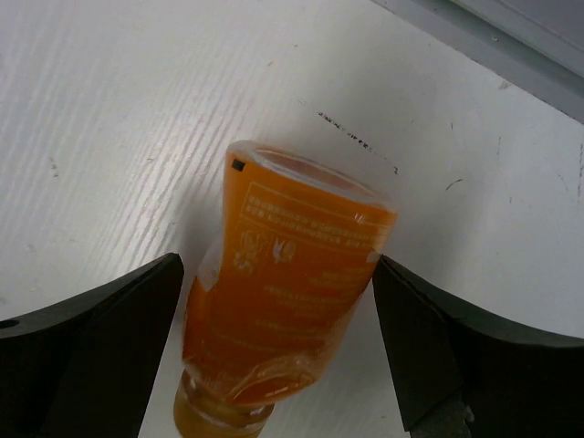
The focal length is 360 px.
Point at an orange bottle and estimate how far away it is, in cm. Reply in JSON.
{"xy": [283, 283], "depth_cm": 10.3}
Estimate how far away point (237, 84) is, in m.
0.153
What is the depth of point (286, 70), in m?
0.153
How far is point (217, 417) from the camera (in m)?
0.128
